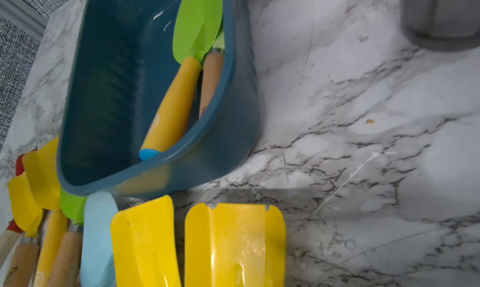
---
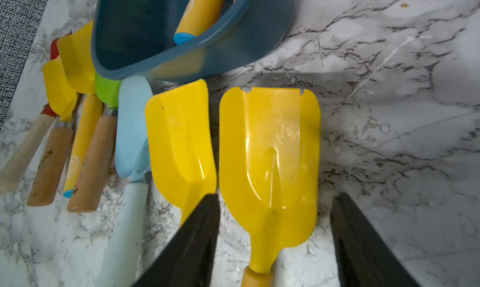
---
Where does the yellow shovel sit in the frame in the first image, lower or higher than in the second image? lower
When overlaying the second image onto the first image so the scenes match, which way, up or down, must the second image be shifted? down
